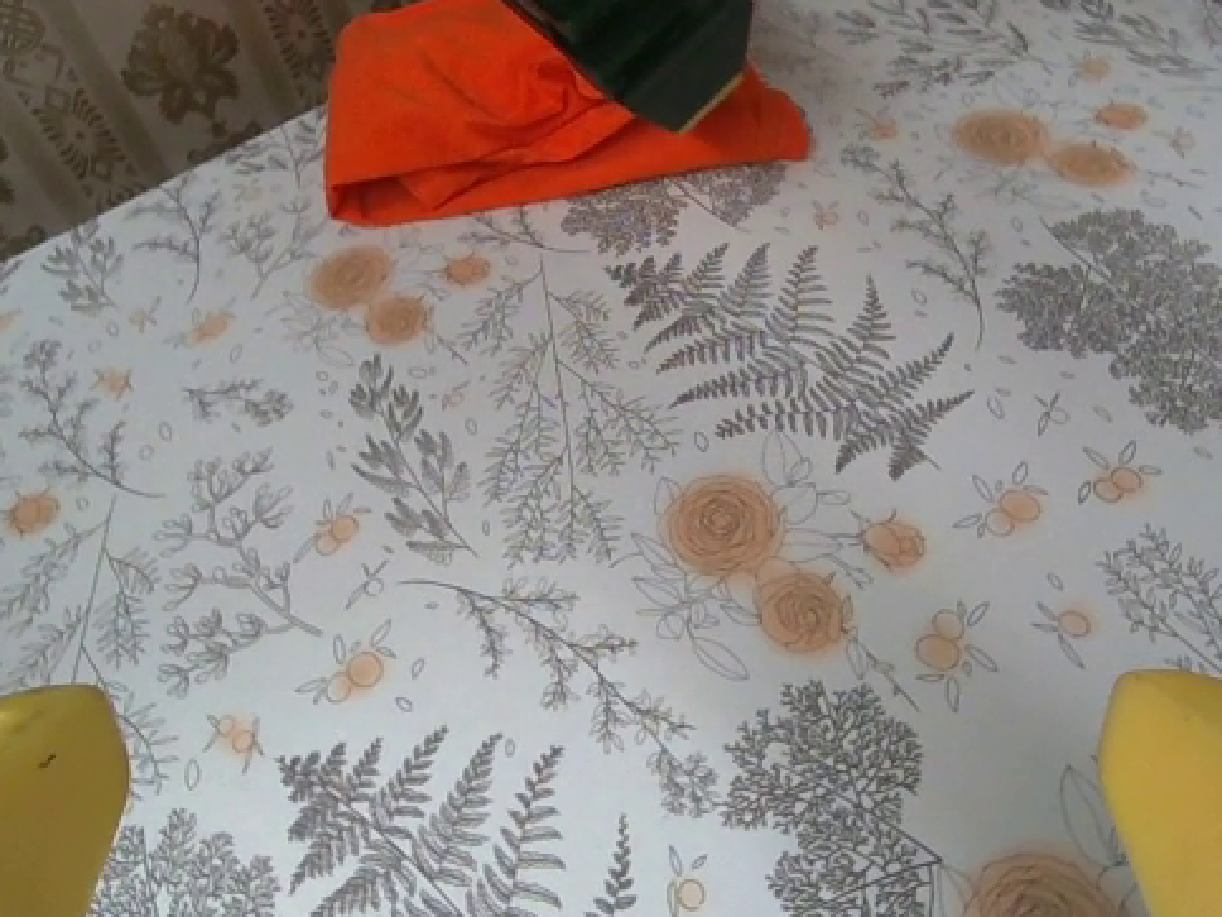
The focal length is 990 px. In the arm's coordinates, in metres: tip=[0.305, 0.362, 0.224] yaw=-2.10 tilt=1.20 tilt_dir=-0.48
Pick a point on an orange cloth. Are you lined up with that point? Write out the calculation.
Orange cloth: pixel (460, 112)
Going straight down, the gripper lands: below the image
Offset right in the image ≈ -0.085 m
Offset up in the image ≈ 0.363 m
Image right, in the arm's axes = (cos(yaw), sin(yaw)) = (cos(-2.10), sin(-2.10)) = (-0.505, -0.863)
Image up, in the arm's axes = (-sin(yaw), cos(yaw)) = (0.863, -0.505)
Move = offset right × image right + offset up × image up = -0.085 × (-0.505, -0.863) + 0.363 × (0.863, -0.505) = (0.356, -0.110) m
Target = tip + move = (0.305, 0.362) + (0.356, -0.110) = (0.661, 0.252) m
Distance to move = √(0.356² + (-0.110)²) = 0.373 m
Lined up (within 0.02 m)? 0.373 ≥ 0.02, so no
